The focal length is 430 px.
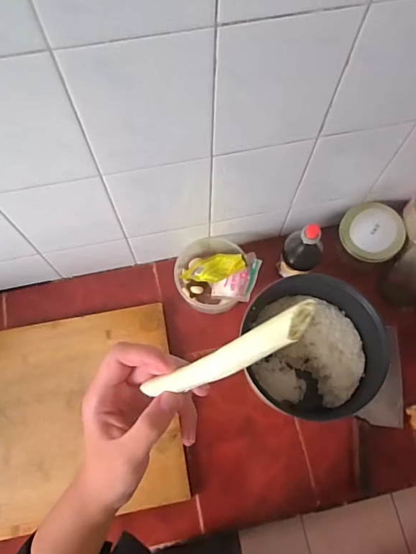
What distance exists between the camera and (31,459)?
0.731 m

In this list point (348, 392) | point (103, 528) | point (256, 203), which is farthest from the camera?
point (256, 203)

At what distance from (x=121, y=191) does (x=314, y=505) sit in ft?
2.014

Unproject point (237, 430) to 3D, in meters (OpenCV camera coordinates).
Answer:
(0.053, 0.270, 0.756)

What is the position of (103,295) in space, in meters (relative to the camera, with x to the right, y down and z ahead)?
(-0.206, 0.038, 0.857)

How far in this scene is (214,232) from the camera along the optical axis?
2.683 feet

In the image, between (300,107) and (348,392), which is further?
(348,392)

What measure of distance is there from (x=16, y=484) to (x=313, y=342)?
1.819ft

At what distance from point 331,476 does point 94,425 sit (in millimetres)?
571

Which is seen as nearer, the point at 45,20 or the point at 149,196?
the point at 45,20

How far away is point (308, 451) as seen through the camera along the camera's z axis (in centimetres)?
74.2

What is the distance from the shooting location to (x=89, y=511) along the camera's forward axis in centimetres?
30.9

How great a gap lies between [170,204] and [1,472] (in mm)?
535

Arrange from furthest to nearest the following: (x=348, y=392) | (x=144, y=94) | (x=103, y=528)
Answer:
(x=348, y=392) > (x=144, y=94) > (x=103, y=528)

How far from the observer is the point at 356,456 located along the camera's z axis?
2.395 feet

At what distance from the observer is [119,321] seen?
815 millimetres

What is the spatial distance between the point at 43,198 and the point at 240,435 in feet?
1.741

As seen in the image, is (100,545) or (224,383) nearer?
(100,545)

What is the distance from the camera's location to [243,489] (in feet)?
2.399

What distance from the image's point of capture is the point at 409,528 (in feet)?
4.082

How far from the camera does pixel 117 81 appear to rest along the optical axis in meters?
0.441

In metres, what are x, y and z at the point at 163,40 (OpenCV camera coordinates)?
(-0.041, -0.219, 0.409)

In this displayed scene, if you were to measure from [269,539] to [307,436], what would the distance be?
26.82 inches
